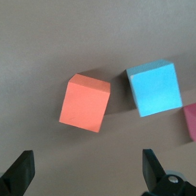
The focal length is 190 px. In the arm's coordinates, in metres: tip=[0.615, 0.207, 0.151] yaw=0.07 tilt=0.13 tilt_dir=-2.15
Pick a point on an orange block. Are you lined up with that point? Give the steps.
Orange block: pixel (86, 103)
Where the gripper would land: (97, 113)
Offset right in the picture ≈ -0.016 m
Offset up in the picture ≈ 0.015 m
Picture right, in the arm's axes = (cos(yaw), sin(yaw)) = (cos(0.07), sin(0.07)) = (0.998, 0.070)
Picture up, in the arm's axes = (-sin(yaw), cos(yaw)) = (-0.070, 0.998)
Move = offset right × picture right + offset up × picture up = -0.016 × (0.998, 0.070) + 0.015 × (-0.070, 0.998) = (-0.017, 0.014) m
Goal = tip + move = (0.615, 0.207) + (-0.017, 0.014) = (0.598, 0.221) m
Length of the move = √((-0.017)² + 0.014²) = 0.022 m
Lined up (within 0.02 m)? 0.022 ≥ 0.02, so no
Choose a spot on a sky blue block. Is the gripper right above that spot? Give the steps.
Sky blue block: pixel (155, 88)
Where the gripper would land: (97, 113)
Offset right in the picture ≈ 0.078 m
Offset up in the picture ≈ 0.037 m
Picture right, in the arm's axes = (cos(yaw), sin(yaw)) = (cos(0.07), sin(0.07)) = (0.998, 0.070)
Picture up, in the arm's axes = (-sin(yaw), cos(yaw)) = (-0.070, 0.998)
Move = offset right × picture right + offset up × picture up = 0.078 × (0.998, 0.070) + 0.037 × (-0.070, 0.998) = (0.075, 0.042) m
Goal = tip + move = (0.615, 0.207) + (0.075, 0.042) = (0.690, 0.249) m
Length of the move = √(0.075² + 0.042²) = 0.086 m
Lined up (within 0.02 m)? 0.086 ≥ 0.02, so no
